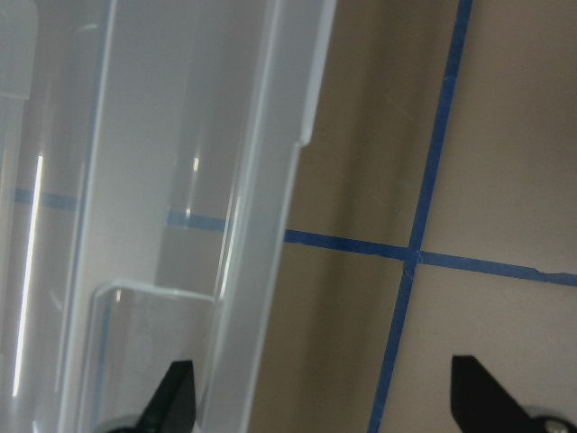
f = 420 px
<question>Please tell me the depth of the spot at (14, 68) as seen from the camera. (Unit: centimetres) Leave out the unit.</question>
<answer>28.3</answer>
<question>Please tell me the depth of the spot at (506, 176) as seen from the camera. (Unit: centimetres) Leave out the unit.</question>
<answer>32.3</answer>
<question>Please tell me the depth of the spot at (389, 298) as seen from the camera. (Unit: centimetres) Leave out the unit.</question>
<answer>33.3</answer>
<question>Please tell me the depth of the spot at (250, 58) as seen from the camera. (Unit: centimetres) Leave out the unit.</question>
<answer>29.9</answer>
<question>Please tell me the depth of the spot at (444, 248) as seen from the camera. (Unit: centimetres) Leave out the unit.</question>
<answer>32.9</answer>
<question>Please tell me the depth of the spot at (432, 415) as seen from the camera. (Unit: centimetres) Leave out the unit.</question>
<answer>35.0</answer>
